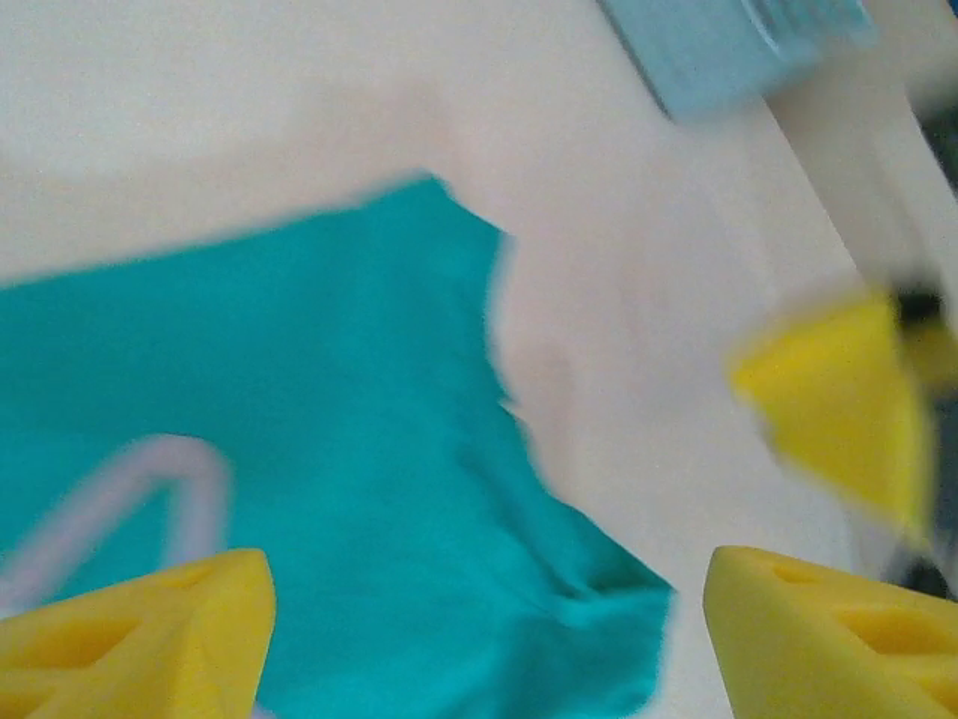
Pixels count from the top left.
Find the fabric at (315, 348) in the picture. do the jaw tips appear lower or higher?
lower
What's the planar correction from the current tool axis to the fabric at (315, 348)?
left: 0.066 meters, then down: 0.023 meters
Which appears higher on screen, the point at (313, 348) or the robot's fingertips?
the point at (313, 348)
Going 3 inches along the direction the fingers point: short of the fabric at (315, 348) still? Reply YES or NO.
YES
